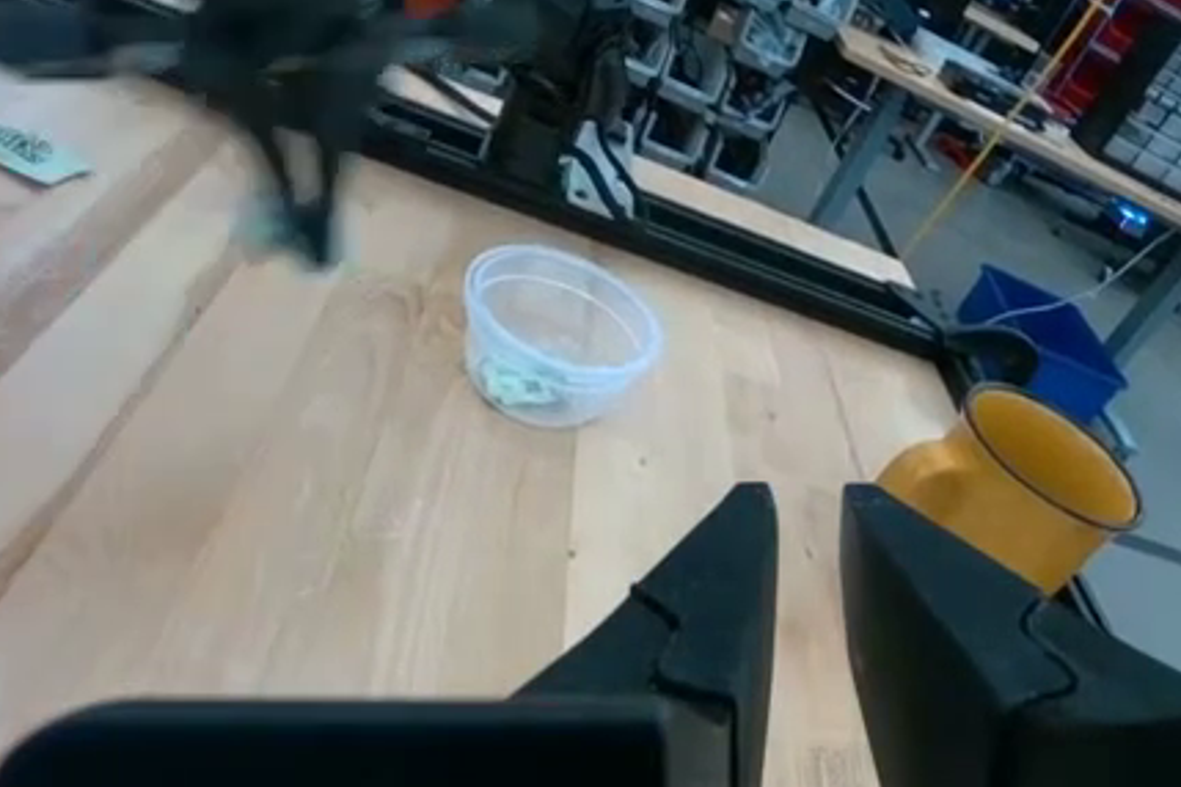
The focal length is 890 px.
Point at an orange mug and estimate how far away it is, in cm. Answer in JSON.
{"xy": [1022, 485], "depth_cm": 44.1}
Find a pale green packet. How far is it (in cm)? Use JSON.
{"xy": [12, 149], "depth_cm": 44.4}
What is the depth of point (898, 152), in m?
4.243
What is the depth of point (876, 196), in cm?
371.0
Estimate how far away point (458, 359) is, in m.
0.472
